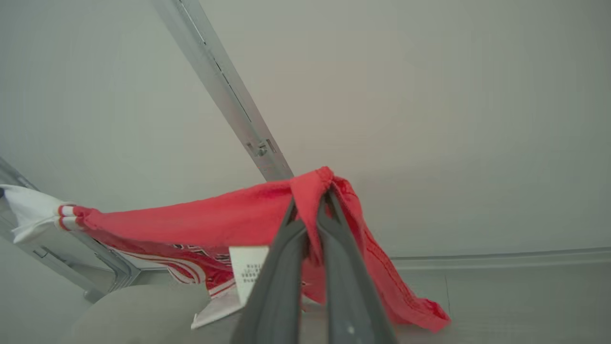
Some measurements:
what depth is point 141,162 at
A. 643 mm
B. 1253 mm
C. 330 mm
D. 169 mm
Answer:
A
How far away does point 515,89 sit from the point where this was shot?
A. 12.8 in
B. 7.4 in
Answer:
A
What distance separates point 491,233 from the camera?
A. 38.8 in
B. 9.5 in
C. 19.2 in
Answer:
C
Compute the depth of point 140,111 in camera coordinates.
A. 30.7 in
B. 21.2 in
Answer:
B
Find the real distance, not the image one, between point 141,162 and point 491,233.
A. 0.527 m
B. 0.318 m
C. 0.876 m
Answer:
C
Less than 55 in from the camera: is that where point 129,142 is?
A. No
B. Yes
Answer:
B
